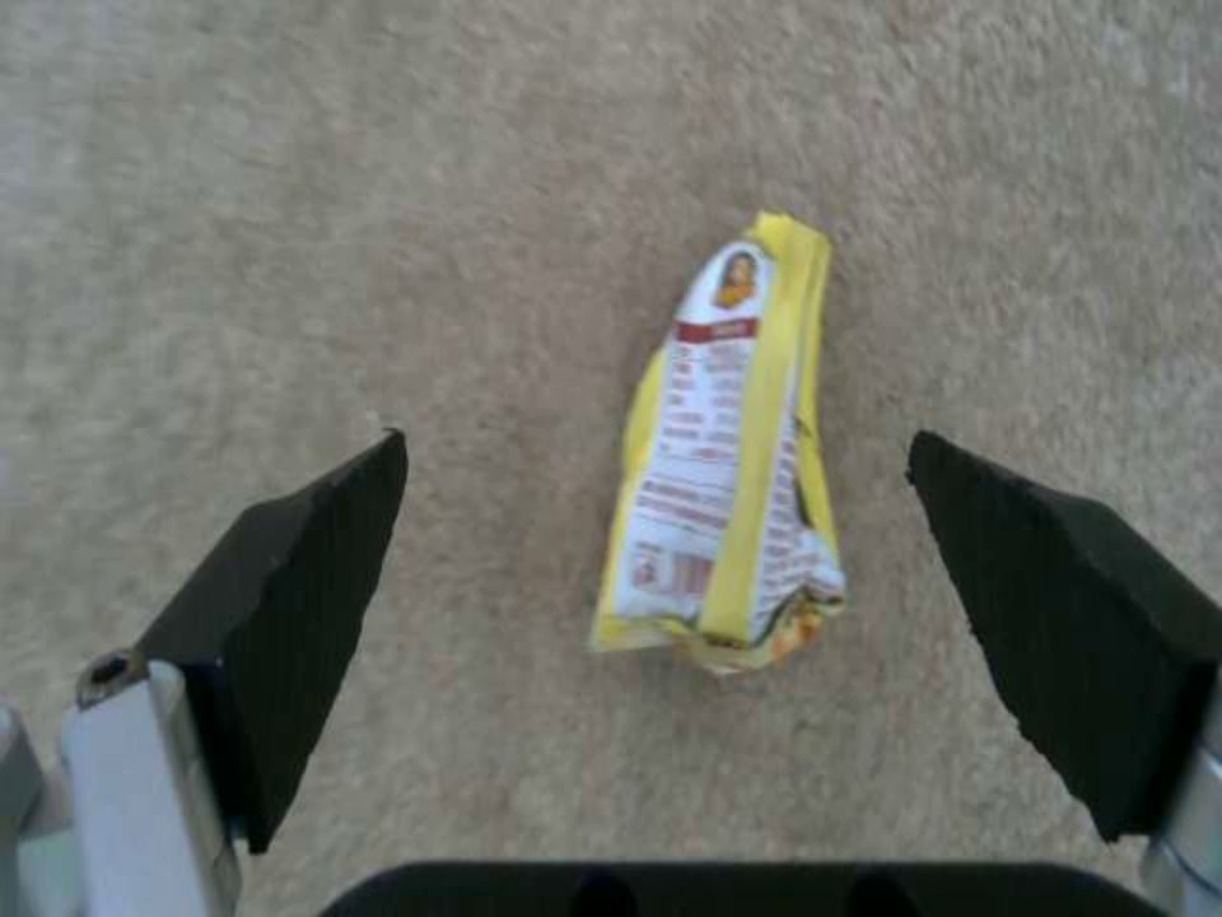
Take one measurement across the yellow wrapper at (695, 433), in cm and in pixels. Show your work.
Real span ≈ 5.3 cm
Edges: (628, 422), (821, 456)
Apparent span = sqrt((821 - 628)^2 + (456 - 422)^2) = 196 px
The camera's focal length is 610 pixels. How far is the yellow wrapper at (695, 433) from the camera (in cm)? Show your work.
Distance from the camera = focal length * real span / apparent span = 610 * 5.3 / 196 = 16.5 cm
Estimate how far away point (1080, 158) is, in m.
0.195
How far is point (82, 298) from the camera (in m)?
0.182
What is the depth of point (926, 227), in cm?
19.2
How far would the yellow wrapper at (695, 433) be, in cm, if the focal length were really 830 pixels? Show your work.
Distance from the camera = focal length * real span / apparent span = 830 * 5.3 / 196 = 22.4 cm
